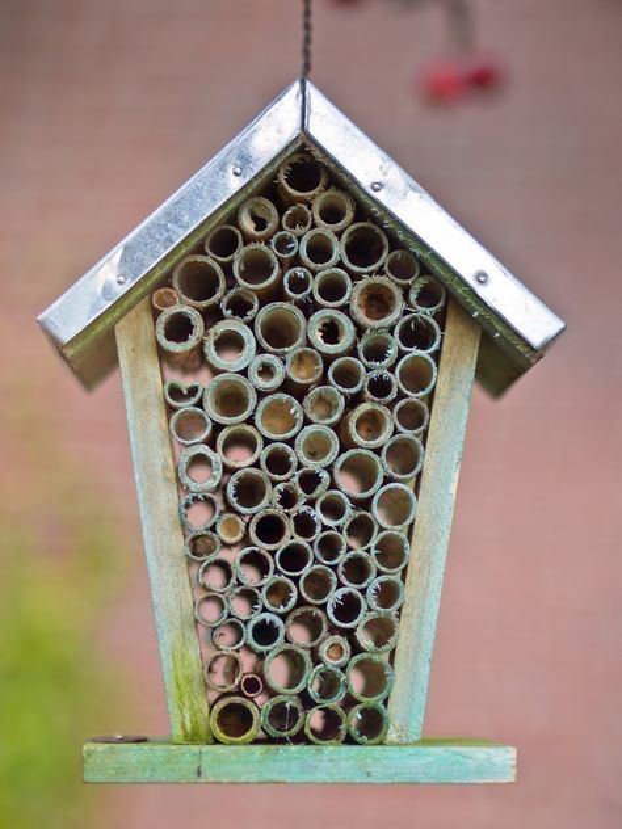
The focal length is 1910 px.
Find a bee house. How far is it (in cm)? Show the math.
Position in the image: (297, 447)
Opposite edges: (291, 778), (302, 80)
Apparent span = √((302 − 291)² + (778 − 80)²) = 698 px
Real span ≈ 24.1 cm
Distance = focal length × real span / apparent span = 1910 × 24.1 / 698 = 65.9 cm
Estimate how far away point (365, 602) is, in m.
0.657
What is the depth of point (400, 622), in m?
0.663
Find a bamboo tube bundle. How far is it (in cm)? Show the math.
Position in the image: (299, 451)
Opposite edges: (299, 152), (299, 740)
Apparent span = 740 − 152 = 588 px
Real span ≈ 20.4 cm
Distance = focal length × real span / apparent span = 1910 × 20.4 / 588 = 66.3 cm
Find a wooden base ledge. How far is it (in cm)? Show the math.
Position in the image: (301, 762)
Opposite edges: (84, 762), (513, 762)
Apparent span = 513 − 84 = 429 px
Real span ≈ 14.4 cm
Distance = focal length × real span / apparent span = 1910 × 14.4 / 429 = 64.1 cm
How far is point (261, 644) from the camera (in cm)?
65.5
